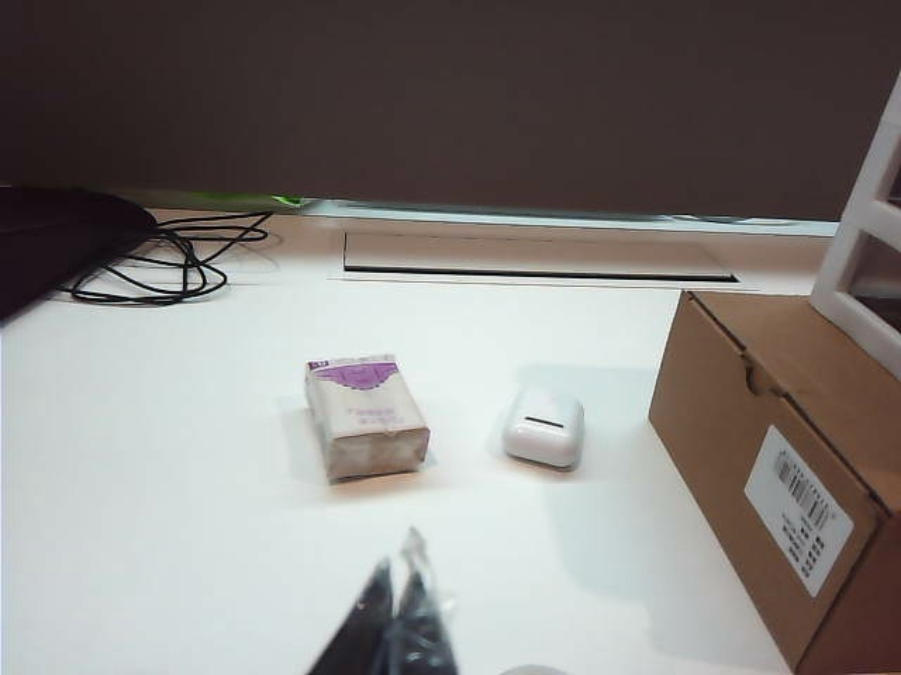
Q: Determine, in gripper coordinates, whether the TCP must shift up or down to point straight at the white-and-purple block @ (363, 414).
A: down
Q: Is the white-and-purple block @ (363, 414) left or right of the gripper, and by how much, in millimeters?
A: left: 43 millimeters
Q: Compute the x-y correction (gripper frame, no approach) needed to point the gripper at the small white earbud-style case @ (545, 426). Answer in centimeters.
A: right: 5.2 centimeters / down: 12.7 centimeters
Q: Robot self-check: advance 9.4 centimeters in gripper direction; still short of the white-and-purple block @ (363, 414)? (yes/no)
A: yes
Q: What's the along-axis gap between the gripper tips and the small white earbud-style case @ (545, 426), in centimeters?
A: 21.1 centimeters
